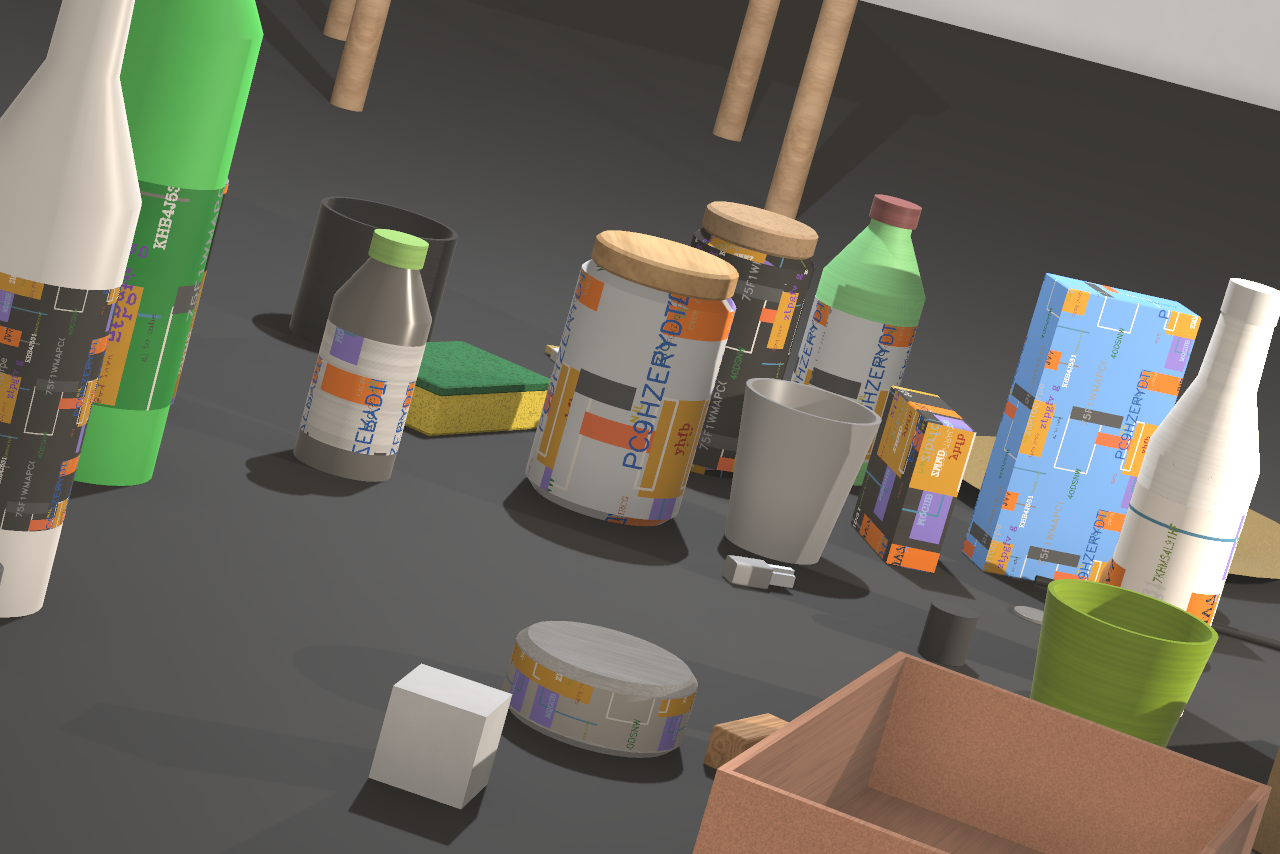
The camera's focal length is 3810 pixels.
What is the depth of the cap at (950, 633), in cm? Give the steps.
Actual span: about 2.5 cm
Opposite edges: (924, 626), (970, 640)
Span in the image = sqrt((970 - 924)^2 + (640 - 626)^2) = 48 px
Distance = focal length * actual span / span in the image = 3810 * 2.5 / 48 = 198.4 cm
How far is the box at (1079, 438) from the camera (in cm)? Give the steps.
Actual span: about 17.4 cm
Opposite edges: (1039, 574), (1125, 290)
Span in the image = sqrt((1125 - 1039)^2 + (574 - 290)^2) = 297 px
Distance = focal length * actual span / span in the image = 3810 * 17.4 / 297 = 223.2 cm
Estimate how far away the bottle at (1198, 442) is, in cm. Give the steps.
Actual span: about 5.6 cm
Opposite edges: (1156, 429), (1259, 462)
Span in the image = sqrt((1259 - 1156)^2 + (462 - 429)^2) = 108 px
Distance = focal length * actual span / span in the image = 3810 * 5.6 / 108 = 197.6 cm
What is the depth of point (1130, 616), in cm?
186.0
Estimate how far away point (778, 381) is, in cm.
214.6
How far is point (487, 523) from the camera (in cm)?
201.9
